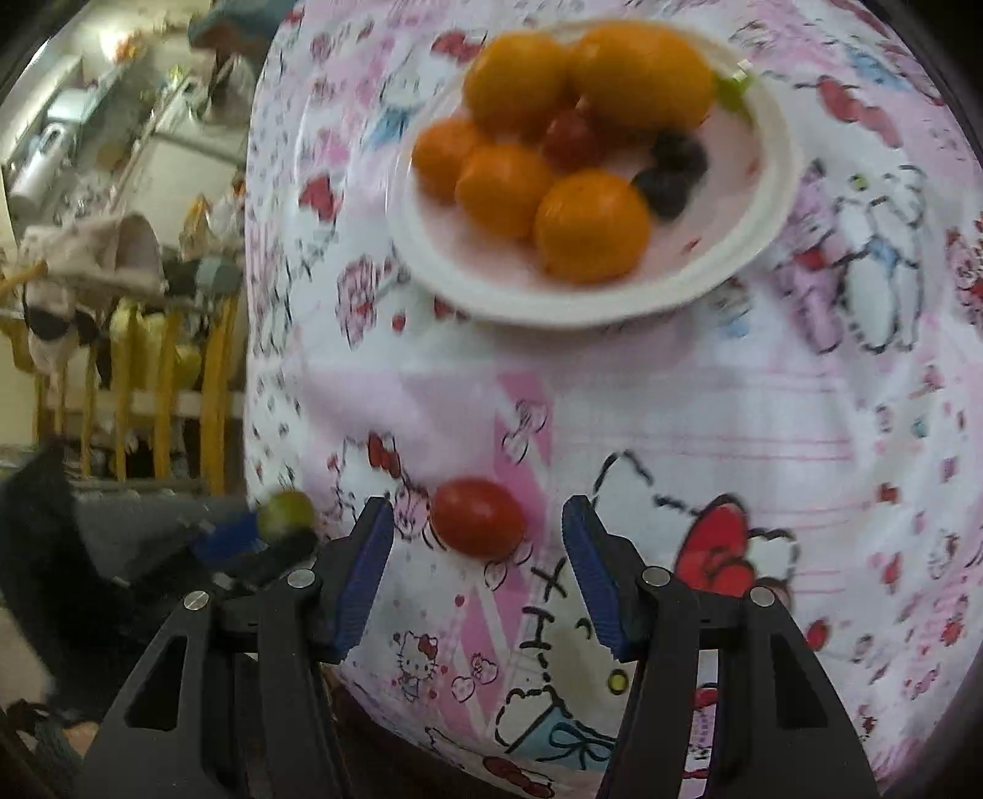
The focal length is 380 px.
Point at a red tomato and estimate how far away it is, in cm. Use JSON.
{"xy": [478, 518], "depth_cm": 13.8}
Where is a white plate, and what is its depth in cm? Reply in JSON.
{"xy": [756, 246], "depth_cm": 8.5}
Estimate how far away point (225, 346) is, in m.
1.204
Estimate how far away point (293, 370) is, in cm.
21.0
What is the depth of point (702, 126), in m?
0.110
